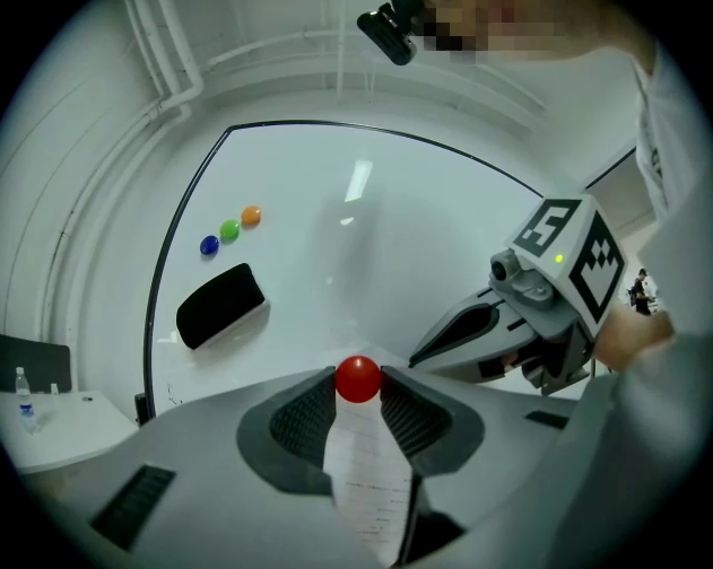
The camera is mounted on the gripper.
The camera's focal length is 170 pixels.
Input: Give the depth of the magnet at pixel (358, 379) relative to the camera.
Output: about 4.3 inches
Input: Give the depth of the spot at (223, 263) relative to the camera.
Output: about 7.3 inches
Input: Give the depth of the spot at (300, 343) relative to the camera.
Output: about 7.1 inches
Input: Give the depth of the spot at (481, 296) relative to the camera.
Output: about 5.8 inches
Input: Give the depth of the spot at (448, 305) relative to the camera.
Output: about 8.6 inches
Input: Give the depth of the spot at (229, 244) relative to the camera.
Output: about 7.6 inches
